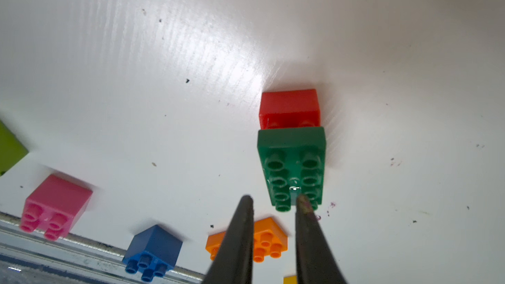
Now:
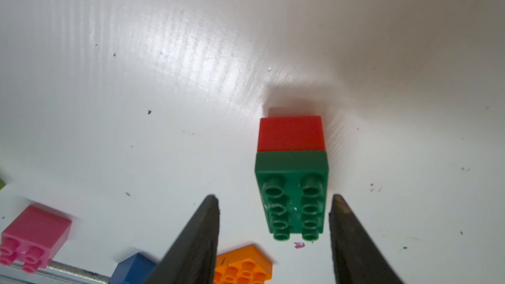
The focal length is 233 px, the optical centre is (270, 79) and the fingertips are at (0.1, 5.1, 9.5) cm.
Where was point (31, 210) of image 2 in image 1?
[53, 179]
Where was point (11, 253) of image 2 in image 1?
[35, 220]
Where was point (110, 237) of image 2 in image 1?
[129, 208]
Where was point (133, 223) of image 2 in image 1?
[154, 195]
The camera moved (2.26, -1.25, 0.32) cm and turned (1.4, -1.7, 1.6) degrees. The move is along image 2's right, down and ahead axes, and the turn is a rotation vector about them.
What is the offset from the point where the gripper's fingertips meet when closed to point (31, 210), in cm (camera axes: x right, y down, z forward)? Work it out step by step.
Match in image 1: (53, 179)
Lens distortion: small
Without the rotation = (53, 179) rotated by (-1.4, 1.7, -1.6) degrees = (66, 189)
Parallax in x = 66 − 31 = 35 px
Pixels from centre = 66 − 270 = -204 px
Depth = (focal length × move right − pixels from centre × move ahead) ÷ parallax = (233 × 2.26 − (-204) × 0.32) ÷ 35 = (526.58 − (-65.28)) ÷ 35 = 591.86 ÷ 35 = 16.9 cm
Right of the camera ≈ -17.5 cm
Down from the camera ≈ 8.9 cm
Offset = (right, down, depth) − fingertips = (-17.5, 8.9, 16.9) − (0.1, 5.1, 9.5) = (-17.6, 3.8, 7.4) cm
Between the fingers? no
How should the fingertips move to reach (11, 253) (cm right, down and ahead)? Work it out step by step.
Match in image 1: (35, 220)
Lens distortion: small
Without the rotation = (35, 220) rotated by (-1.4, 1.7, -1.6) degrees = (49, 230)
Parallax in x = 49 − 11 = 38 px
Pixels from centre = 49 − 270 = -221 px
Depth = (focal length × move right − pixels from centre × move ahead) ÷ parallax = (233 × 2.26 − (-221) × 0.32) ÷ 38 = (526.58 − (-70.72)) ÷ 38 = 597.3 ÷ 38 = 15.7 cm
Right of the camera ≈ -17.5 cm
Down from the camera ≈ 11.0 cm
Offset = (right, down, depth) − fingertips = (-17.5, 11.0, 15.7) − (0.1, 5.1, 9.5) = (-17.6, 5.9, 6.2) cm
Between the fingers? no
